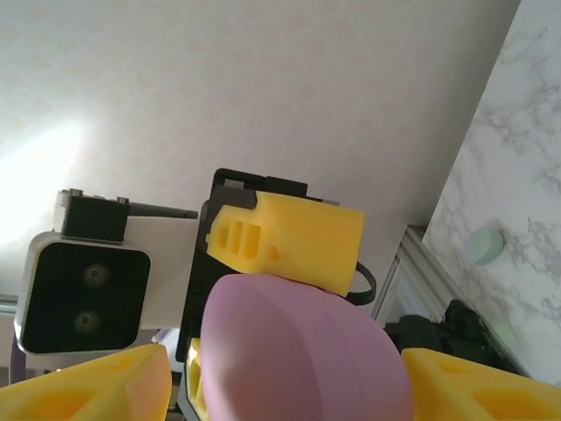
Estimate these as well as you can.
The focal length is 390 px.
farther item, the spot at pixel (122, 260) vs the spot at pixel (139, 79) = The spot at pixel (139, 79).
far object the spot at pixel (75, 385) vs the spot at pixel (22, 154) = The spot at pixel (22, 154).
the spot at pixel (119, 190) depth = 67.7 cm.
deeper object, the spot at pixel (255, 364) vs the spot at pixel (60, 123) = The spot at pixel (60, 123).
distance the spot at pixel (119, 190) to the spot at pixel (122, 260) = 57.2 cm.
range the spot at pixel (75, 385) to the spot at pixel (22, 154) = 68.7 cm.
